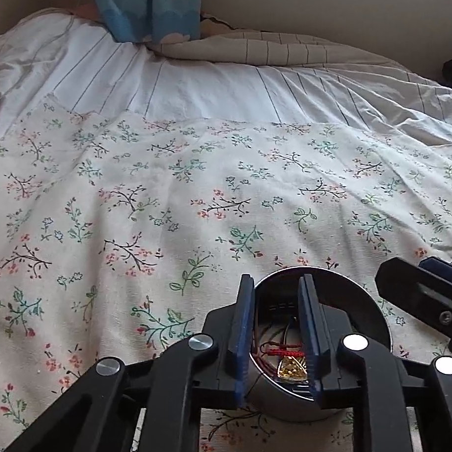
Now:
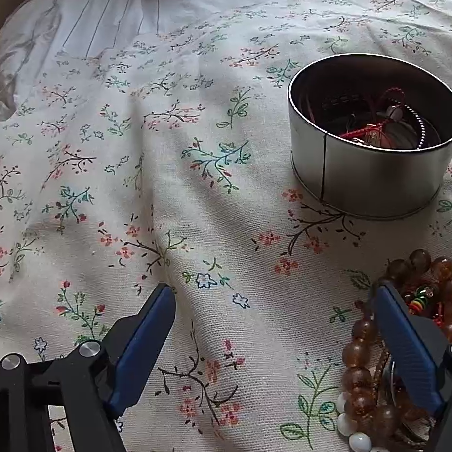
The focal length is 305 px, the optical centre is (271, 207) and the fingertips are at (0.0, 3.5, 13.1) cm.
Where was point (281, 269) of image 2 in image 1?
[200, 449]
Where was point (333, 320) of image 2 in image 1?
out of view
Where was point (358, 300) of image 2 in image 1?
out of view
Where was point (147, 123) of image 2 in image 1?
[106, 253]
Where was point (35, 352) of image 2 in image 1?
out of view
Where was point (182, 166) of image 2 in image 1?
[130, 324]
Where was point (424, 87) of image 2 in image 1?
[367, 306]
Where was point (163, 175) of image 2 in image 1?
[111, 328]
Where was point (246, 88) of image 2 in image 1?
[205, 253]
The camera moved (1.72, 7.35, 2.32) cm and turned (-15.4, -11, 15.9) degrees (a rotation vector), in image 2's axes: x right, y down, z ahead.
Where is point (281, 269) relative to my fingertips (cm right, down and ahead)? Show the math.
Match in image 1: (200, 449)
Lens distortion: too large to triangulate
Depth by eye ~ 14.6 cm
Right of the camera = (x - centre x) * depth / focal length = (281 - 271) * 14.6 / 305 = 0.5 cm
Down from the camera = (y - centre y) * depth / focal length = (269 - 207) * 14.6 / 305 = 3.0 cm
Offset = (right, down, depth) - fingertips = (0.5, 3.0, 14.6) - (0.0, 3.5, 13.1) = (0.5, -0.5, 1.5) cm
Between the fingers? no
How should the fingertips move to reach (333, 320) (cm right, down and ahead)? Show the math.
Match in image 1: out of view, so can't triangulate
Depth by eye ~ 12.8 cm
Right of the camera ~ 2.8 cm
Down from the camera ~ 5.0 cm
Offset = (right, down, depth) - fingertips = (2.8, 5.0, 12.8) - (0.0, 3.5, 13.1) = (2.8, 1.5, -0.3) cm
Between the fingers? maybe
